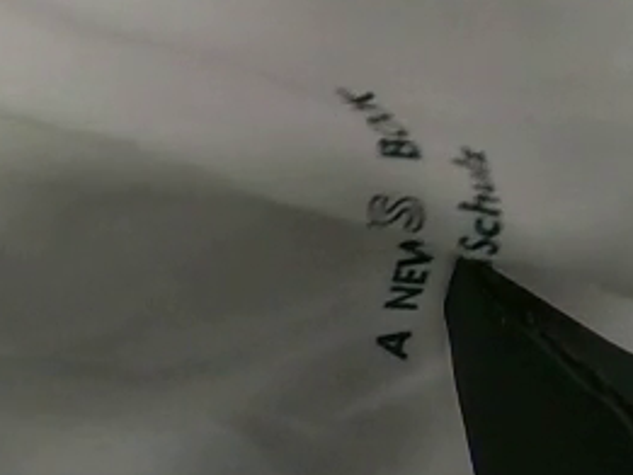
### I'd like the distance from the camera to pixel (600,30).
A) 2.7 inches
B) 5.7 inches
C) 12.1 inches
B

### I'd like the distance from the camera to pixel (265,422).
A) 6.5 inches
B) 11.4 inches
A

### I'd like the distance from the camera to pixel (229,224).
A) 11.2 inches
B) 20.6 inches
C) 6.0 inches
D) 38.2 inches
C

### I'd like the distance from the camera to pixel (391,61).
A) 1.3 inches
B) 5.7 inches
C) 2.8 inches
B

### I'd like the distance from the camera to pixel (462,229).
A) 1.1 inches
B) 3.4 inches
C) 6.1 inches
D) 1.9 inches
C

